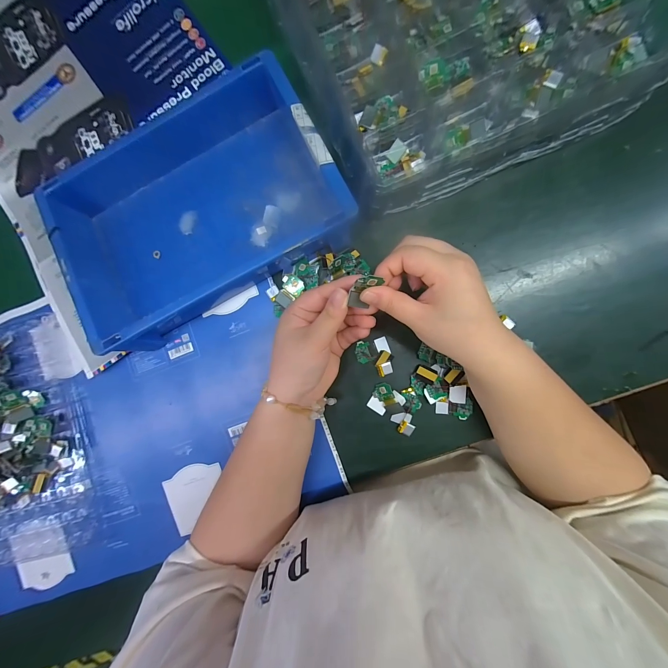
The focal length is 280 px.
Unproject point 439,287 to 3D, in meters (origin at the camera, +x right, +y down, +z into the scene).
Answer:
(0.080, -0.036, 0.214)

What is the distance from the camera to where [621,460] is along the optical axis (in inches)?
9.79

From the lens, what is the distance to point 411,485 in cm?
26.7

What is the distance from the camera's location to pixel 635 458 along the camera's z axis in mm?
252

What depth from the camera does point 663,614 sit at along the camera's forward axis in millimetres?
161

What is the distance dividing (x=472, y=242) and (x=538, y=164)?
0.111 metres

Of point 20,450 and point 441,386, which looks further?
point 20,450

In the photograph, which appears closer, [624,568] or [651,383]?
[624,568]

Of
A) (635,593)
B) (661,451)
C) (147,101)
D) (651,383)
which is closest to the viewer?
(635,593)

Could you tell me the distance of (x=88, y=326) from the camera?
29.2cm

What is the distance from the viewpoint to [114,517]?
0.355m

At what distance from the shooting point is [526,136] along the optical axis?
0.278 meters

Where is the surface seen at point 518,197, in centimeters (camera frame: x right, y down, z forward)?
(20.9, -15.4, 31.9)

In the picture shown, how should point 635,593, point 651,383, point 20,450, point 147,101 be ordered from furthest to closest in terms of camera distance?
point 147,101
point 20,450
point 651,383
point 635,593

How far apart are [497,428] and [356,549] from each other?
0.175m

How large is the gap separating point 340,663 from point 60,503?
1.334 ft

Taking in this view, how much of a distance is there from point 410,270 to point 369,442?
0.677ft

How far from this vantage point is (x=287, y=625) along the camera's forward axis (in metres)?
0.177

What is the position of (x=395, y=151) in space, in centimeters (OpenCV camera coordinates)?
(6.3, -18.7, 28.9)

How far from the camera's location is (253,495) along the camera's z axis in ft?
0.861

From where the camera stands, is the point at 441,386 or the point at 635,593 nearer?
the point at 635,593

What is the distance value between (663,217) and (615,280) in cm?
8.3

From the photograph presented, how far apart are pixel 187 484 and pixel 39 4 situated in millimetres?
695
